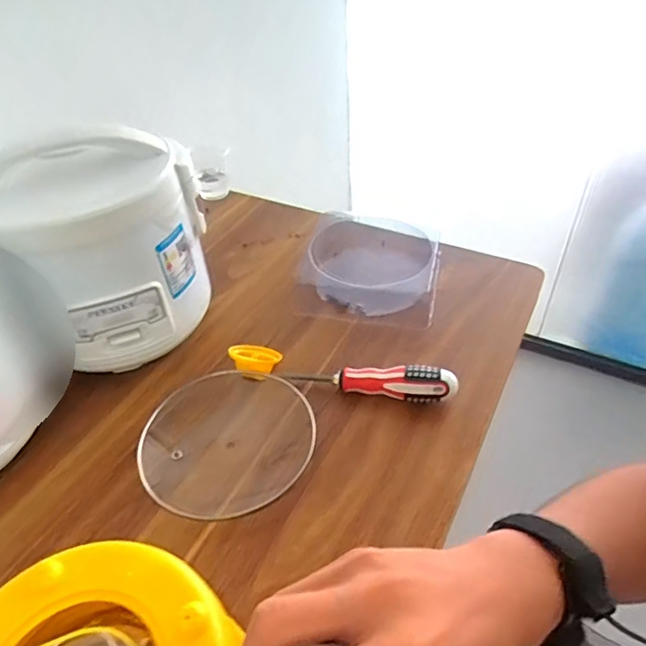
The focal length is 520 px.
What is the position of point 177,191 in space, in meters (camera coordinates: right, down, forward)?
(-0.145, -0.131, 0.517)

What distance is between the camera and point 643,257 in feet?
4.13

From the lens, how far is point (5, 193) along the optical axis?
464 mm

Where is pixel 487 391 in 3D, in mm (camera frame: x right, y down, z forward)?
(167, 70, 528)

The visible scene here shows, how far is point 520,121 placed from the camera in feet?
3.09

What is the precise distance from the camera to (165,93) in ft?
2.62

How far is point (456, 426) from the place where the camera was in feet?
1.64

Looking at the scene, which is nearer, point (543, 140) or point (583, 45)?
point (583, 45)

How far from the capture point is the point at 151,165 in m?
0.50

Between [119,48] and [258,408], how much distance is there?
0.59 m

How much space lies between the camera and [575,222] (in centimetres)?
125.5

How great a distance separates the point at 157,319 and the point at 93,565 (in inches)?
10.85

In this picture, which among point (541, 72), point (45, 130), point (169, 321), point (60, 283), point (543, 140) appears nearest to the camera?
point (60, 283)

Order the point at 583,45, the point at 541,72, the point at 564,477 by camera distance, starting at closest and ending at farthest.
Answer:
the point at 583,45
the point at 541,72
the point at 564,477

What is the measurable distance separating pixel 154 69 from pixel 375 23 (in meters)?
0.42

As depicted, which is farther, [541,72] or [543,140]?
[543,140]

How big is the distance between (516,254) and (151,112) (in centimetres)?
98.4

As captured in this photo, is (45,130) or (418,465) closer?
(418,465)

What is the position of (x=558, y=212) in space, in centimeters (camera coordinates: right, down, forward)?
(56.0, -26.2, 123.2)

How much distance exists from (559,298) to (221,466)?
124.2 centimetres

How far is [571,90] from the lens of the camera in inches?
32.74

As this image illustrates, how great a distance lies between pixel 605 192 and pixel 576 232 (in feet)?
0.42

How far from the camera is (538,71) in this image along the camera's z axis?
76.4cm
